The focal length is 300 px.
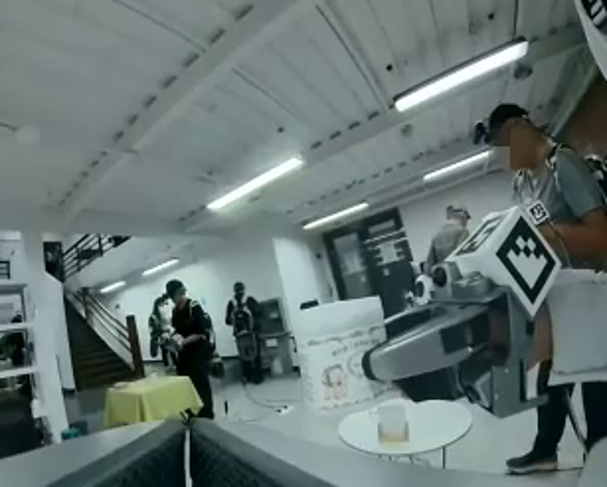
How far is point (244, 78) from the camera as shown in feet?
7.93

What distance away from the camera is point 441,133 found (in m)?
4.86

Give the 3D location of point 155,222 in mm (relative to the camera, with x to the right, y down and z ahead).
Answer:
(-2327, -373, 4415)

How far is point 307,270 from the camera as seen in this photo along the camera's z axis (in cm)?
609.0

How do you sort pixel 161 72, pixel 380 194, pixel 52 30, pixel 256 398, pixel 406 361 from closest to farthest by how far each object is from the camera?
pixel 406 361
pixel 52 30
pixel 161 72
pixel 256 398
pixel 380 194

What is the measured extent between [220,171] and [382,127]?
2.12 m

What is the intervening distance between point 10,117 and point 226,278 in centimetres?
443.2

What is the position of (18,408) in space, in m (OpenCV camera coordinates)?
(-1.328, 0.834, 0.892)

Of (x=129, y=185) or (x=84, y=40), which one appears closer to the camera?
(x=84, y=40)

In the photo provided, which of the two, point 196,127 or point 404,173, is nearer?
point 196,127

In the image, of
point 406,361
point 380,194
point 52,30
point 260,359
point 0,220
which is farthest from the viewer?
point 380,194

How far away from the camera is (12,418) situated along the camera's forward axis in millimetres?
858

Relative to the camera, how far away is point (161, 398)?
94.84 inches

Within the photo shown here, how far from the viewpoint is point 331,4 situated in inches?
78.72

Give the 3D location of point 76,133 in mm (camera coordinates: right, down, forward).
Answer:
(-1928, -1060, 2095)

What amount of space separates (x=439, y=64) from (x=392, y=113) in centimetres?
85.3

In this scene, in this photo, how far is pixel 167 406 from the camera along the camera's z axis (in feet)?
8.02

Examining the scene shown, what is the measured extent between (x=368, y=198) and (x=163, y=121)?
474.3 centimetres

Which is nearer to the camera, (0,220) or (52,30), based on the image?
(52,30)

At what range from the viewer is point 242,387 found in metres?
4.68

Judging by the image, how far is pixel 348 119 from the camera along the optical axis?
369.7 cm

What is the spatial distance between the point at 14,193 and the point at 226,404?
3.95 meters

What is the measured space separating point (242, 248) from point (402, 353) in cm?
544.2
